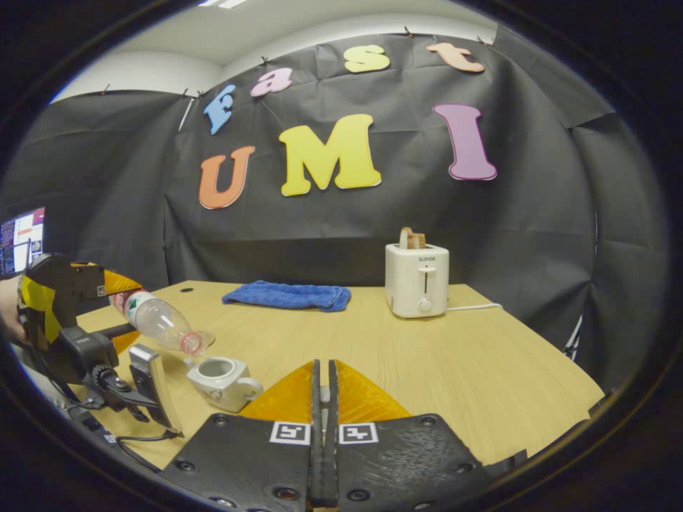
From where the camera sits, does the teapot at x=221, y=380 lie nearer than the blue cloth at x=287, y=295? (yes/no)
Yes

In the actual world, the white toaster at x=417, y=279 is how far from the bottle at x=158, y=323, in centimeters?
44.4cm

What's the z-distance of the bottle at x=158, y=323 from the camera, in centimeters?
17.8cm

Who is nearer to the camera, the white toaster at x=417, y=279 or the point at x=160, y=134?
The white toaster at x=417, y=279

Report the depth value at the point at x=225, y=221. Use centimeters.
85.6cm

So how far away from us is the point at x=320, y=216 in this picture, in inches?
29.0in

